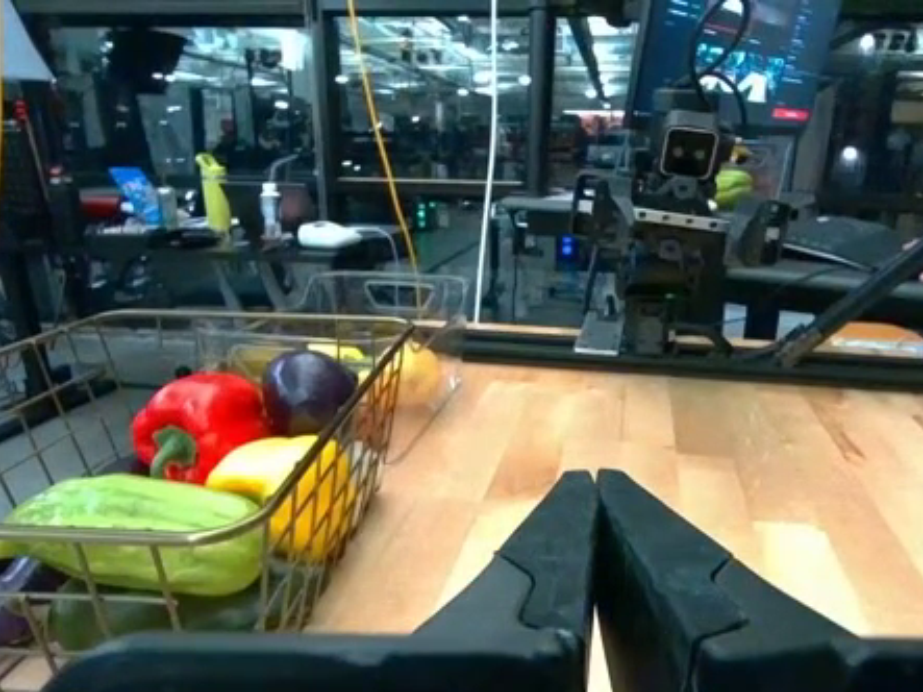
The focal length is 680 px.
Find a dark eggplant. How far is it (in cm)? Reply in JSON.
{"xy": [309, 384], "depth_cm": 42.1}
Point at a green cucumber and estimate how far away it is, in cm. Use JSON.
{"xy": [115, 501], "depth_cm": 30.8}
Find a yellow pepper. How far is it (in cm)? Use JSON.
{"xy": [313, 513], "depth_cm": 35.1}
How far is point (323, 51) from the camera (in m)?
3.16
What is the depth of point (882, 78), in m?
3.46
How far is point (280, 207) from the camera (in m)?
2.26
